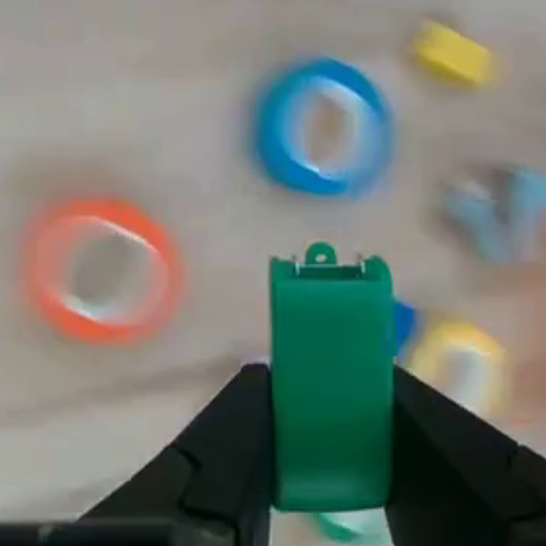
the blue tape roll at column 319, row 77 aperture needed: 0.065 m
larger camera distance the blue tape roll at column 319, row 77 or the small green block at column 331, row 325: the blue tape roll
